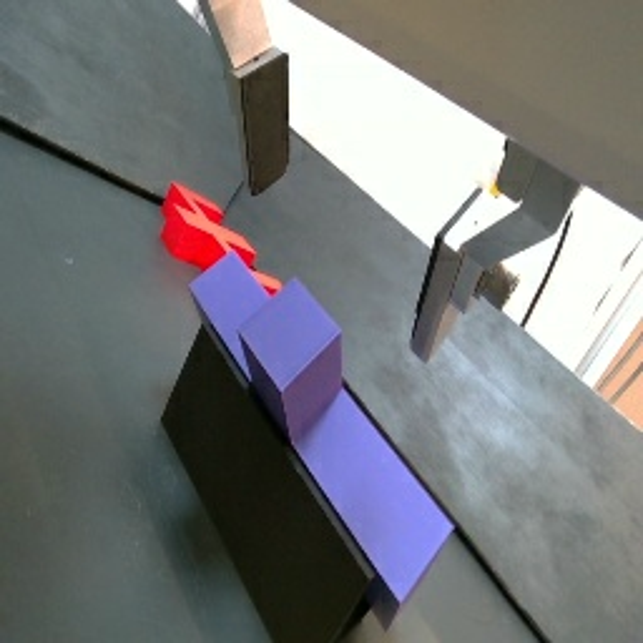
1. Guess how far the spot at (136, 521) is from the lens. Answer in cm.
16.0 cm
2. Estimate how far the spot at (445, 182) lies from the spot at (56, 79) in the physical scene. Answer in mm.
489 mm
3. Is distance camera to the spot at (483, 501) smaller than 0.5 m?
yes
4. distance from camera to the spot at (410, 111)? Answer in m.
0.600 m
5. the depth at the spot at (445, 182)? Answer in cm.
58.2 cm
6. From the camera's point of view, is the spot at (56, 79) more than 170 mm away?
yes
